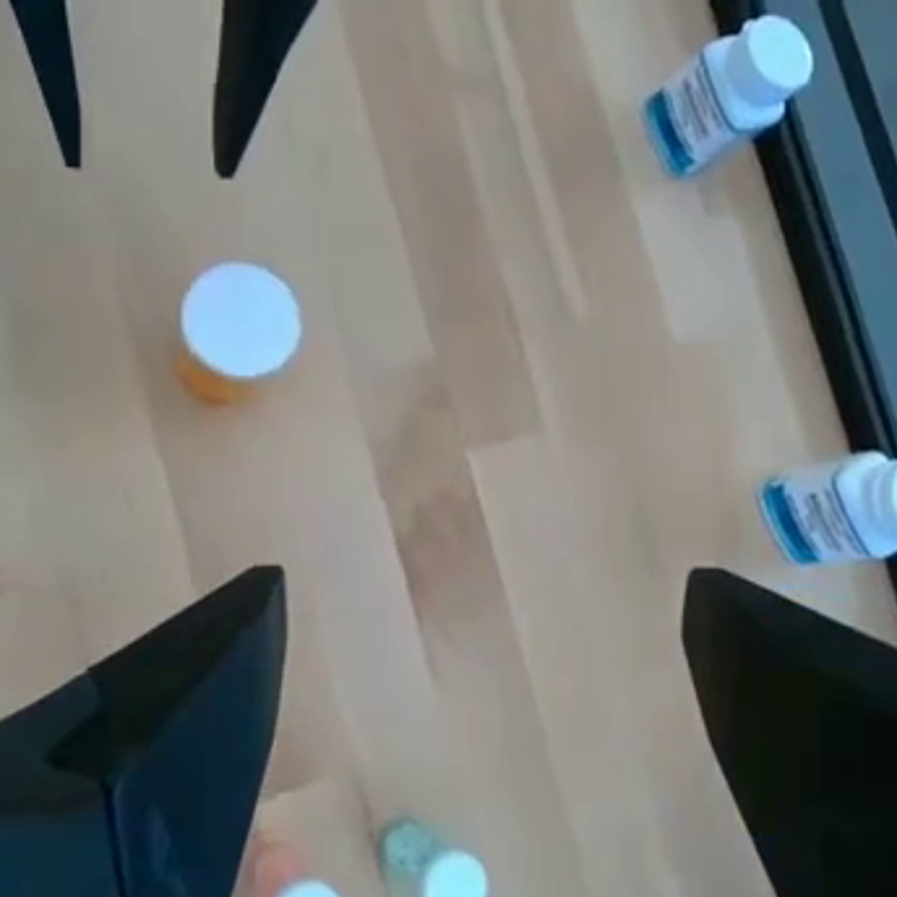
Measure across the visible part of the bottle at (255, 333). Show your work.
Physical size ≈ 4.5 cm
Edges: (181, 333), (301, 333)
Size in the image = 301 − 181 = 120 px
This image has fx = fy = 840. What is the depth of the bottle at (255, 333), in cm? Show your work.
Depth = focal length × physical size / size in the image = 840 × 4.5 / 120 = 31.5 cm
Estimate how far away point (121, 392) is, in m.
0.366
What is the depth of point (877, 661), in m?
0.078
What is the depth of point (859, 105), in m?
1.895
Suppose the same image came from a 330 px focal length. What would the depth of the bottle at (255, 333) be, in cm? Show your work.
Depth = focal length × physical size / size in the image = 330 × 4.5 / 120 = 12.4 cm
